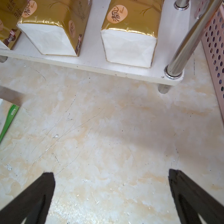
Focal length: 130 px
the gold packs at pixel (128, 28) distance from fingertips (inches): 7.1
